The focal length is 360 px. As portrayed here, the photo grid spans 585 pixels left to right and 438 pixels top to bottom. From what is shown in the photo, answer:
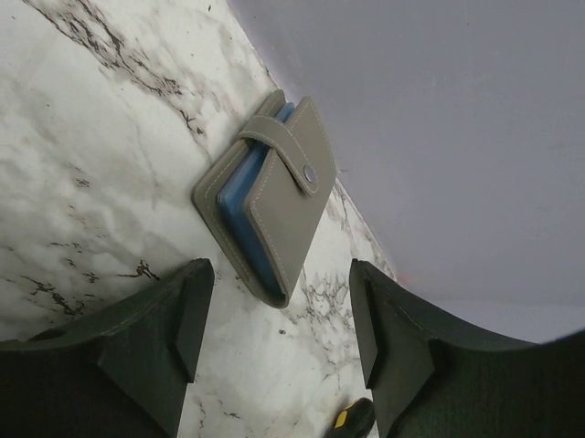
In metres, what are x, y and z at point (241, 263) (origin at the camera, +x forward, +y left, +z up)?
(0.177, 0.027, -0.020)

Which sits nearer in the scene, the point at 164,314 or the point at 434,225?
the point at 164,314

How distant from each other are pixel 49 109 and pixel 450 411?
125 mm

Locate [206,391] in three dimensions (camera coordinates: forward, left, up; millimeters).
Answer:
(155, 39, -73)

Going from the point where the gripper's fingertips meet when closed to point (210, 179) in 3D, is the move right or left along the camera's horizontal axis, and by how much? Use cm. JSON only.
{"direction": "left", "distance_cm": 3.0}

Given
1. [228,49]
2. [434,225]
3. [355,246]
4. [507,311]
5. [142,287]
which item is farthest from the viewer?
[507,311]

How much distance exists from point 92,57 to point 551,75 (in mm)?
228

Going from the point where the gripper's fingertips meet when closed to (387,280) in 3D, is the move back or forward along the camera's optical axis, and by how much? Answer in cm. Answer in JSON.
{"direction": "back", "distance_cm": 3.1}

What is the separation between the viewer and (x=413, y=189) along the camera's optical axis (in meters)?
0.32

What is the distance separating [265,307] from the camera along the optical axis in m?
0.20

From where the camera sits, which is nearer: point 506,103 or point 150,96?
point 150,96

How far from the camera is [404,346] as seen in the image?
0.08 meters

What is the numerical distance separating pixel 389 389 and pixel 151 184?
0.349 ft

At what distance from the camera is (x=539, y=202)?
30.7 cm

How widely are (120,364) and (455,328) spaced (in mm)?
72

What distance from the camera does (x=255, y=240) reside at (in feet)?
0.53

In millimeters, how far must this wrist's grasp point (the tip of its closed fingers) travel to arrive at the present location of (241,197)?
37

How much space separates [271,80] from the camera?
0.22 meters

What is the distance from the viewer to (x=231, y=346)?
17.2 cm

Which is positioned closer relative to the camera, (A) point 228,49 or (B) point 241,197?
(B) point 241,197

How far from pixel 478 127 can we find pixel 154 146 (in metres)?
0.21

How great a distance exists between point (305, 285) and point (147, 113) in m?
0.15

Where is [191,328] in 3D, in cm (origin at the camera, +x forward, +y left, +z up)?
(12.3, 3.6, -3.6)

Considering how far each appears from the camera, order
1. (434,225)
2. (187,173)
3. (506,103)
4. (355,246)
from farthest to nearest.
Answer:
(434,225), (355,246), (506,103), (187,173)

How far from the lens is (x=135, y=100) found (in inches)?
5.12

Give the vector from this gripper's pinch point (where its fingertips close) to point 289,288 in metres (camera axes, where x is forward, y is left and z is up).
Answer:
(0.032, -0.004, -0.014)

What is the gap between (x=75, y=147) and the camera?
0.358ft
